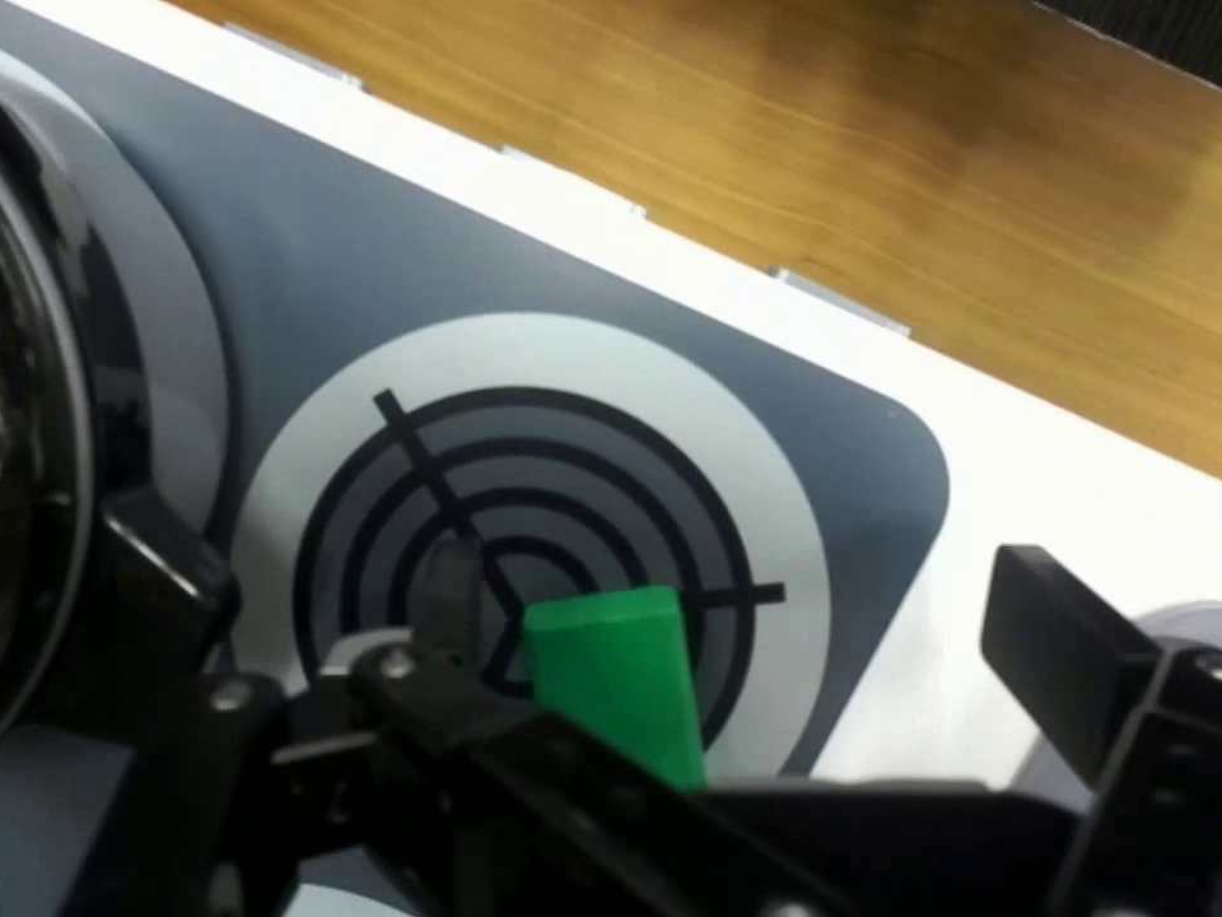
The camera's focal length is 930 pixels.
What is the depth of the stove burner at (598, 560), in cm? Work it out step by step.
Physical span: about 9.4 cm
Endpoints: (310, 514), (784, 590)
Span in pixels = sqrt((784 - 310)^2 + (590 - 514)^2) = 480 px
Distance = focal length * physical span / span in pixels = 930 * 9.4 / 480 = 18.2 cm
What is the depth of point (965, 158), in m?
0.654
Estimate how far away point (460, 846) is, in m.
0.098
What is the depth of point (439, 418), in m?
0.179
